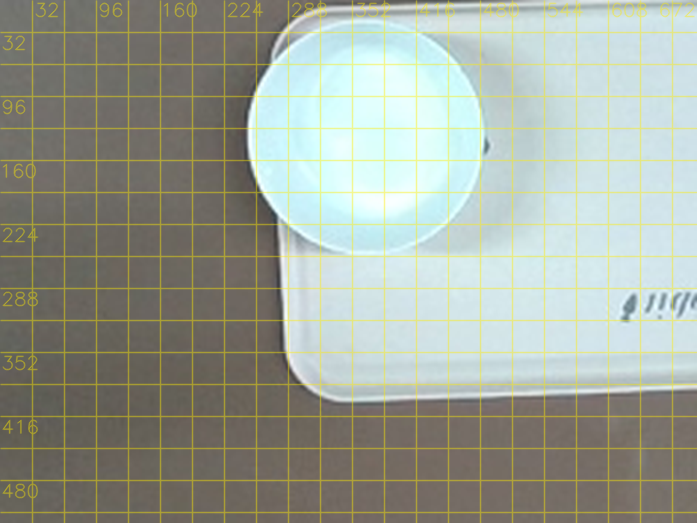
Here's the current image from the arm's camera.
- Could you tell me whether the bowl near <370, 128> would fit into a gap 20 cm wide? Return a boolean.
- True
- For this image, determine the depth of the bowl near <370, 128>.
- 61.4 cm.
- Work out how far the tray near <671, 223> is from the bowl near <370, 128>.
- 17.6 cm.
